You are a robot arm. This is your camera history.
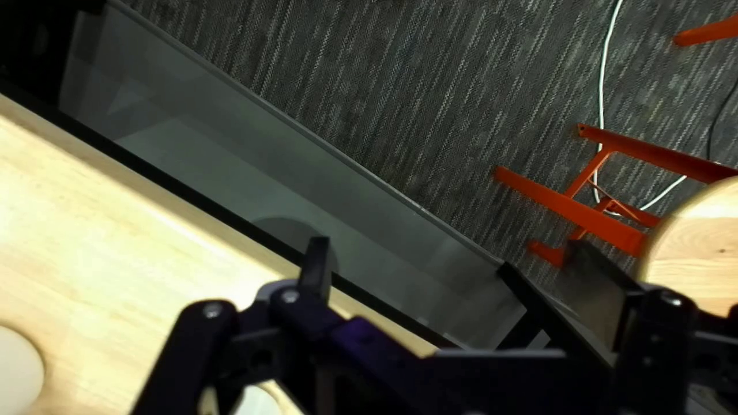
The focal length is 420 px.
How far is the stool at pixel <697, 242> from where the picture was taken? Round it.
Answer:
It's 68 centimeters away.
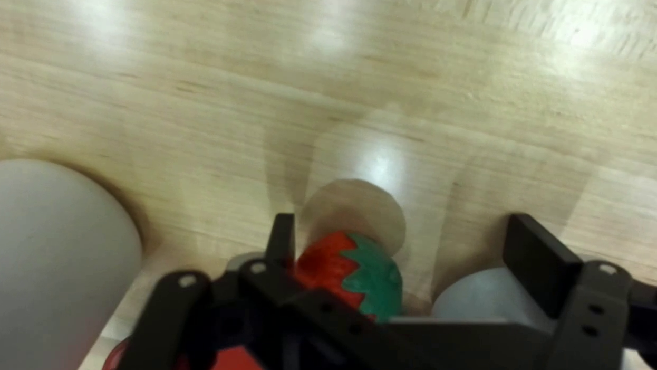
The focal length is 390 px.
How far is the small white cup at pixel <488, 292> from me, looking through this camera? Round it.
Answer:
Looks like 15 centimeters.
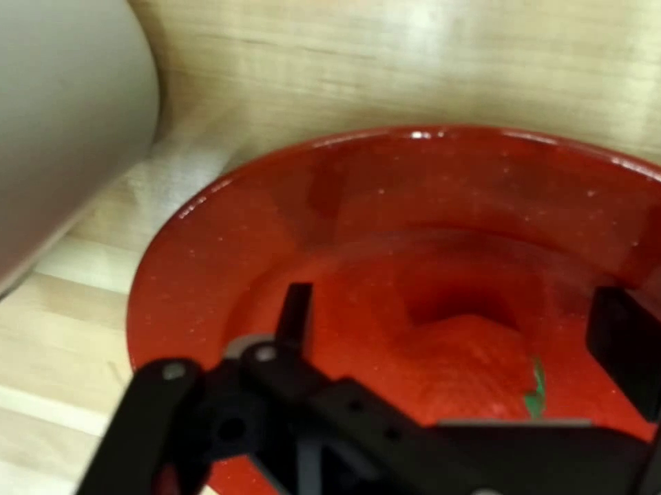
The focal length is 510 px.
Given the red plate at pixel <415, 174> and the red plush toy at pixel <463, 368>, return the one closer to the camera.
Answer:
The red plate, it seems.
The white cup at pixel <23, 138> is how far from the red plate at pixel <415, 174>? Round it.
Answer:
Estimated: 9 centimeters.
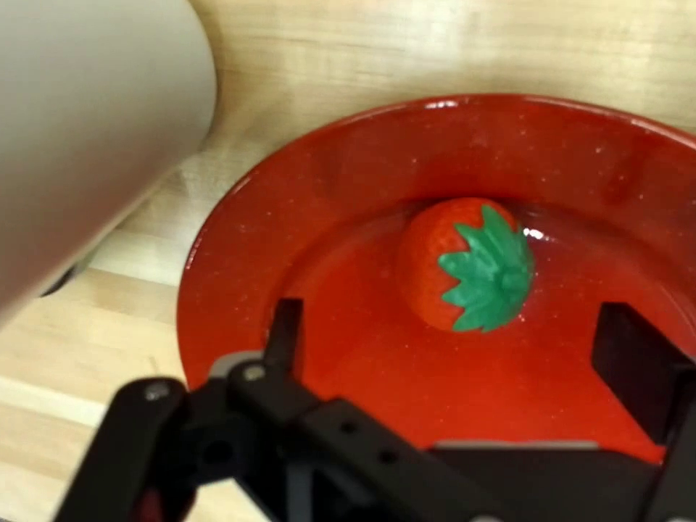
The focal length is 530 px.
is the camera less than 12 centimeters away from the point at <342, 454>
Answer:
Yes.
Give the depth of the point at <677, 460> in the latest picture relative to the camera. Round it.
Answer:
The depth is 8 centimeters.
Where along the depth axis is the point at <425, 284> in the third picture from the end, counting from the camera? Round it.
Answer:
Maybe 18 centimeters.
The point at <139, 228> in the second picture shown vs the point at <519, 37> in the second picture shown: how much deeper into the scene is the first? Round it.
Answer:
7 centimeters, approximately.
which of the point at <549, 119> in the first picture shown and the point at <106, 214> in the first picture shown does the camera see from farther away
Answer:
the point at <549, 119> in the first picture shown
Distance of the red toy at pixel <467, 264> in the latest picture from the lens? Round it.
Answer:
Around 15 centimeters.
